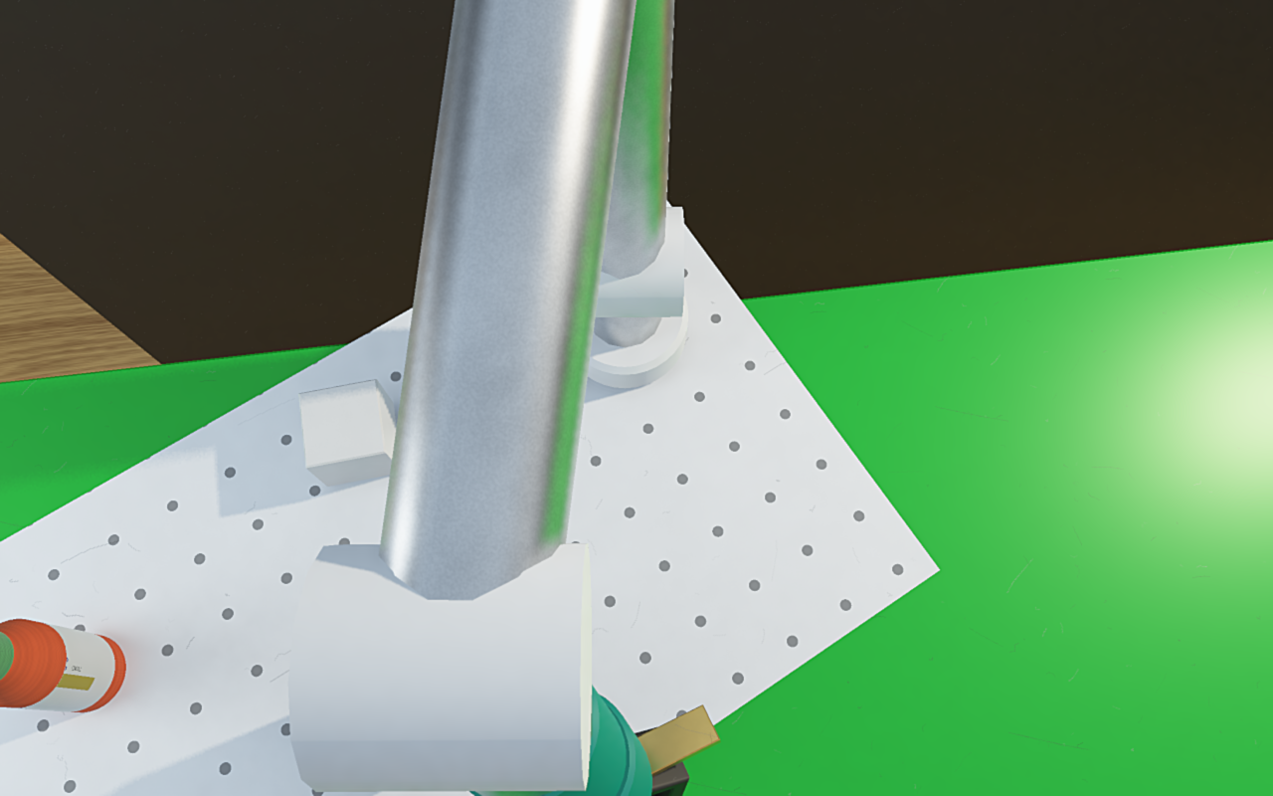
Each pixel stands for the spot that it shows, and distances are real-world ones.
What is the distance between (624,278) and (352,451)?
0.206 m

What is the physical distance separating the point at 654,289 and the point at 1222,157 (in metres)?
0.868

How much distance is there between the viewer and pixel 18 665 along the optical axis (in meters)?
0.559

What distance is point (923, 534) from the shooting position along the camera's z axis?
68.7 centimetres

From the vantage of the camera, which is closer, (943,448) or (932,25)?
(943,448)

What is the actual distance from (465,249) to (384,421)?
1.380 feet

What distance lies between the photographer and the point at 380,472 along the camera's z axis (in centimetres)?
68.8

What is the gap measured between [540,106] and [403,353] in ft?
1.581

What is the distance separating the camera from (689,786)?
63.7cm

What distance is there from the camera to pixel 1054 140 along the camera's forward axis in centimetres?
107.4

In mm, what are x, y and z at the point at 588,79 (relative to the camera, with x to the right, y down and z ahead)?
(-13, -84, 274)

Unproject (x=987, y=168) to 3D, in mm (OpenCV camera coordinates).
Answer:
(374, -245, 1112)

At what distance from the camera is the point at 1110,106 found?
102.4 cm

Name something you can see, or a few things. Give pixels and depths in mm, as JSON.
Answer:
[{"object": "block", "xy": [348, 432], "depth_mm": 656}]

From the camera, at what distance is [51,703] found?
59.6 cm

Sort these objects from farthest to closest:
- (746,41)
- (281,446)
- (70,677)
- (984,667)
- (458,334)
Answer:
(746,41) > (281,446) > (984,667) > (70,677) > (458,334)

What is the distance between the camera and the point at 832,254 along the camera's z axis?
1.267 m

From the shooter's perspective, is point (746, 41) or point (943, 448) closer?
point (943, 448)
